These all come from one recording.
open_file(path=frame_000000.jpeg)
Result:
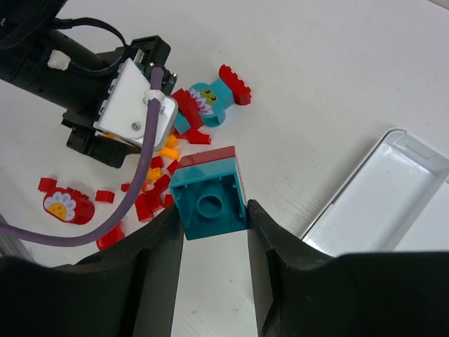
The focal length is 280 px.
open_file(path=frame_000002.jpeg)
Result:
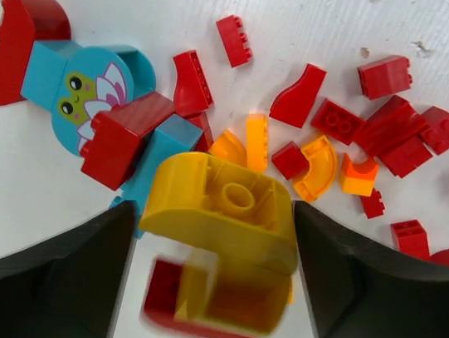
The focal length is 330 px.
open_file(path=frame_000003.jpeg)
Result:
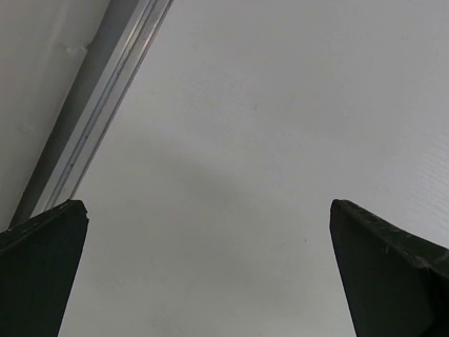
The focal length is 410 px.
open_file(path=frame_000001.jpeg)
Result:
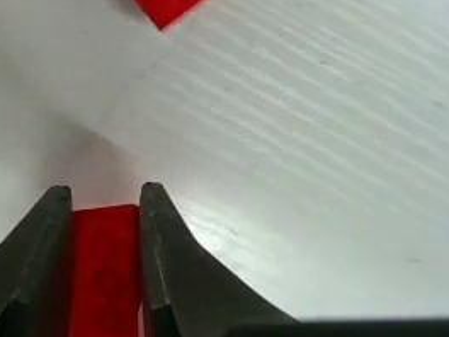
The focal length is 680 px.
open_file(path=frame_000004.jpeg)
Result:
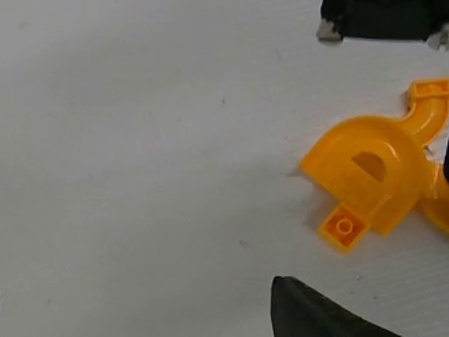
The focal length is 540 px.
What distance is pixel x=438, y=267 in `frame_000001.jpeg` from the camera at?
The distance between the lens and pixel x=438, y=267 in `frame_000001.jpeg` is 7 inches.
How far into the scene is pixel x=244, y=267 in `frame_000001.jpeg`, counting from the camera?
The distance between the lens and pixel x=244, y=267 in `frame_000001.jpeg` is 7 inches.
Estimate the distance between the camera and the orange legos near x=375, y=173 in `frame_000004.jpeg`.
The z-distance from the camera to the orange legos near x=375, y=173 in `frame_000004.jpeg` is 9 inches.
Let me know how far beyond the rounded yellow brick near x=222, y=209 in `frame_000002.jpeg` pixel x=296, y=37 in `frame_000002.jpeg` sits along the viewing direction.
The camera's distance to pixel x=296, y=37 in `frame_000002.jpeg` is greater than its distance to the rounded yellow brick near x=222, y=209 in `frame_000002.jpeg` by 2 inches.
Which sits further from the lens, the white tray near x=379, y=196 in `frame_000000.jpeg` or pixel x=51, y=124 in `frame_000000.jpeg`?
Depth comparison of pixel x=51, y=124 in `frame_000000.jpeg` and the white tray near x=379, y=196 in `frame_000000.jpeg`: the farther is pixel x=51, y=124 in `frame_000000.jpeg`.
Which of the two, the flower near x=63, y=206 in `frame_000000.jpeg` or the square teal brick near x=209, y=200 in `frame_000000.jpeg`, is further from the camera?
Between the flower near x=63, y=206 in `frame_000000.jpeg` and the square teal brick near x=209, y=200 in `frame_000000.jpeg`, the object deeper in the scene is the flower.
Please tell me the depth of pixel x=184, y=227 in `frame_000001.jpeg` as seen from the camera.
Along the camera's viewing axis, pixel x=184, y=227 in `frame_000001.jpeg` is 5 inches out.
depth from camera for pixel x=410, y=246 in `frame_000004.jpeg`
Pixel x=410, y=246 in `frame_000004.jpeg` appears at a camera distance of 9 inches.
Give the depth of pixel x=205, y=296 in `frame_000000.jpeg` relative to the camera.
Pixel x=205, y=296 in `frame_000000.jpeg` sits 14 inches from the camera.
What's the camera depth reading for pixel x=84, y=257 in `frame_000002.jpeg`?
The depth of pixel x=84, y=257 in `frame_000002.jpeg` is 4 inches.
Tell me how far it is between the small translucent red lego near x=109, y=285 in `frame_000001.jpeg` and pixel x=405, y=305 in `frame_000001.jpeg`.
The segment joining the small translucent red lego near x=109, y=285 in `frame_000001.jpeg` and pixel x=405, y=305 in `frame_000001.jpeg` has a length of 3 inches.
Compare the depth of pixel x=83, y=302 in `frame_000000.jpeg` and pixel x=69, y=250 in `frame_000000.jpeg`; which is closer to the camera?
Pixel x=83, y=302 in `frame_000000.jpeg` and pixel x=69, y=250 in `frame_000000.jpeg` differ in depth, and the closer of them is pixel x=83, y=302 in `frame_000000.jpeg`.
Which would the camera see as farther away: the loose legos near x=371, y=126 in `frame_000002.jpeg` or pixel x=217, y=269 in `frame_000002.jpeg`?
Of the loose legos near x=371, y=126 in `frame_000002.jpeg` and pixel x=217, y=269 in `frame_000002.jpeg`, the more remote from the camera is the loose legos near x=371, y=126 in `frame_000002.jpeg`.
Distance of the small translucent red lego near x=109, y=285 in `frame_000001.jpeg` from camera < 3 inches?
No
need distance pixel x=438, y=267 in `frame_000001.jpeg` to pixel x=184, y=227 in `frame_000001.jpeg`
Between pixel x=438, y=267 in `frame_000001.jpeg` and pixel x=184, y=227 in `frame_000001.jpeg`, the distance is 4 inches.
